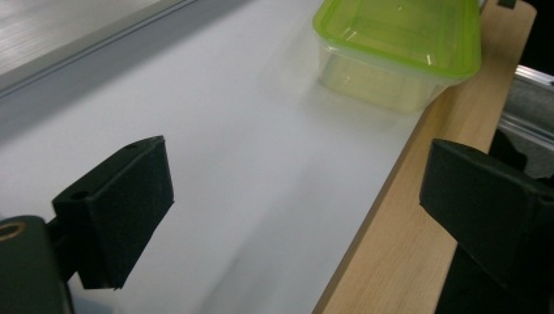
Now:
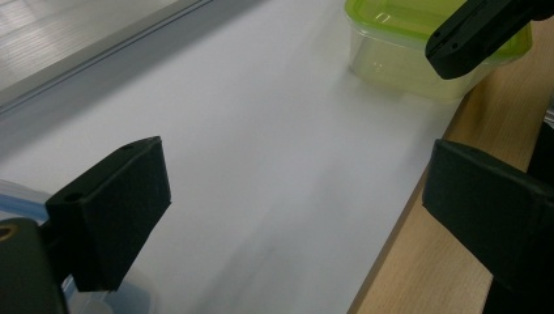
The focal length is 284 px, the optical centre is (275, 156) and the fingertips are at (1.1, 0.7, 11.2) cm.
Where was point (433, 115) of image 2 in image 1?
[397, 126]
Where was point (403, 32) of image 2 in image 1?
[367, 49]
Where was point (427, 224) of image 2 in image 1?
[388, 231]
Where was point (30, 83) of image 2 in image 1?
out of view
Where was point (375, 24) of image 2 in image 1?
[341, 41]
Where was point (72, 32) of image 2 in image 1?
[36, 34]
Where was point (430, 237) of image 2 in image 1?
[390, 244]
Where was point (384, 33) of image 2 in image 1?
[350, 50]
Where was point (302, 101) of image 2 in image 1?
[273, 111]
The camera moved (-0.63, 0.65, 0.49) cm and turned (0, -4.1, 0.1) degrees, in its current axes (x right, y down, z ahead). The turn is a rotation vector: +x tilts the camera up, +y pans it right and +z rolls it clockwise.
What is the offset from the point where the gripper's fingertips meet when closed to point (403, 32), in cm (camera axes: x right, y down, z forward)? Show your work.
In image 1: (367, 49)
Lens distortion: small
Corrected for the turn = (367, 49) rotated by (0, 4.1, -0.1) degrees = (390, 46)
Disparity in y = 46 - 32 = 14 px
Pixels from centre = 46 - 156 = -110 px
Depth = (focal length * move down - pixels from centre * move ahead) / disparity = (284 * 0.65 - (-110) * 0.49) / 14 = (184.6 - (-53.9)) / 14 = 238.5 / 14 = 17.0 cm
Right of the camera ≈ 7.8 cm
Down from the camera ≈ -7.6 cm
From the fingertips = (right, down, depth) - fingertips = (7.8, -7.6, 17.0) - (1.1, 0.7, 11.2) = (6.7, -8.3, 5.8) cm
Between the fingers? no
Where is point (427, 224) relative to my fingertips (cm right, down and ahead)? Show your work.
In image 1: (388, 231)
Lens distortion: small
Corrected for the turn = (388, 231) rotated by (0, 4.1, -0.1) degrees = (412, 233)
Disparity in x = 412 - 427 = -15 px
Pixels from centre = 412 - 275 = 137 px
Depth = (focal length * move right - pixels from centre * move ahead) / disparity = (284 * (-0.63) - 137 * 0.49) / (-15) = (-178.92 - 67.13) / (-15) = -246.05 / (-15) = 16.4 cm
Right of the camera = (x - centre x) * depth / focal length = (427 - 275) * 16.4 / 284 = 8.8 cm
Down from the camera = (y - centre y) * depth / focal length = (224 - 156) * 16.4 / 284 = 3.9 cm
From the fingertips = (right, down, depth) - fingertips = (8.8, 3.9, 16.4) - (1.1, 0.7, 11.2) = (7.7, 3.2, 5.2) cm
Between the fingers? no
